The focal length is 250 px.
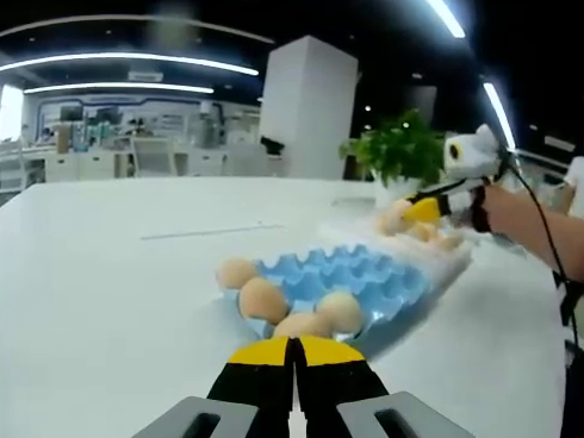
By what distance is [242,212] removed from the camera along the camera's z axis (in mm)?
571

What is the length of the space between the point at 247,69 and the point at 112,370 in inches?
199.67

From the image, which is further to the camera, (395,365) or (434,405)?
(395,365)

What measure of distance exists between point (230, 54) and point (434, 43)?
3381 mm

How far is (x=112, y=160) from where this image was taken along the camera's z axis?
1921 millimetres

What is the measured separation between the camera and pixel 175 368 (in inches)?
6.07

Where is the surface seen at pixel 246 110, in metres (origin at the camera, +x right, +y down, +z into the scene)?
(-0.931, -2.224, 4.776)

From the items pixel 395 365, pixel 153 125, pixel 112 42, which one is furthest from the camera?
pixel 153 125

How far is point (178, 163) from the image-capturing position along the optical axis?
2.31 meters

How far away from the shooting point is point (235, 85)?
178.61 inches

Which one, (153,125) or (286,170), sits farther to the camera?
(153,125)

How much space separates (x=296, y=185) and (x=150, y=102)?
186.34 inches

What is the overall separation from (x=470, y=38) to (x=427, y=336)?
3.57m

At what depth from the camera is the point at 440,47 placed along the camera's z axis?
239.6 cm

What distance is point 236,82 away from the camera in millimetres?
4521

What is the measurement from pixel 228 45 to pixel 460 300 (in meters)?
4.67

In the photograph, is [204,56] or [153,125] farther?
[153,125]

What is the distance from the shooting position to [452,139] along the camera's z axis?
30.4cm

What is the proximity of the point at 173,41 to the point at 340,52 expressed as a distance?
274.8 centimetres

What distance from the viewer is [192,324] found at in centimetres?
20.8

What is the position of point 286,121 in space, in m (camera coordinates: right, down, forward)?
(-0.071, -1.319, 3.268)

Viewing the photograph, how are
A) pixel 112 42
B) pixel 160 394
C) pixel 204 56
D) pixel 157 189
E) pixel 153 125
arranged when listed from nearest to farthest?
1. pixel 160 394
2. pixel 157 189
3. pixel 112 42
4. pixel 204 56
5. pixel 153 125

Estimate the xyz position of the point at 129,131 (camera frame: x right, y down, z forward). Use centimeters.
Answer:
(-327.4, -176.7, 411.9)
